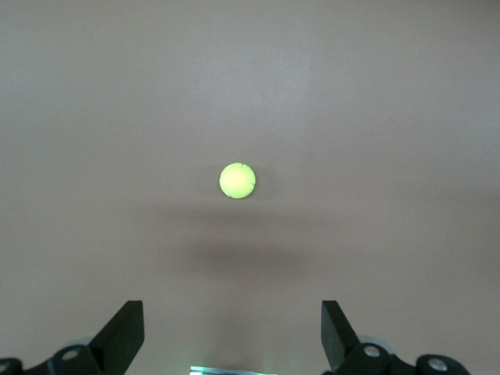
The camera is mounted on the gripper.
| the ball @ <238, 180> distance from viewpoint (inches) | 22.0 |
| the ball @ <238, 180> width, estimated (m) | 0.068 |
